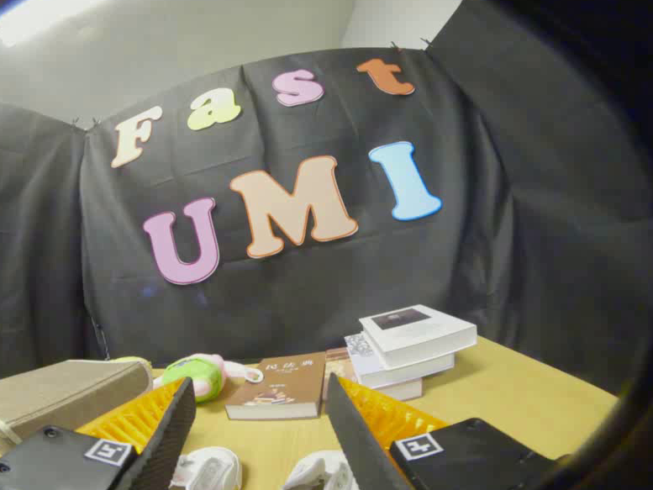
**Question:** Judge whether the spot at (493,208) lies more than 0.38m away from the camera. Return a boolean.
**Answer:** True

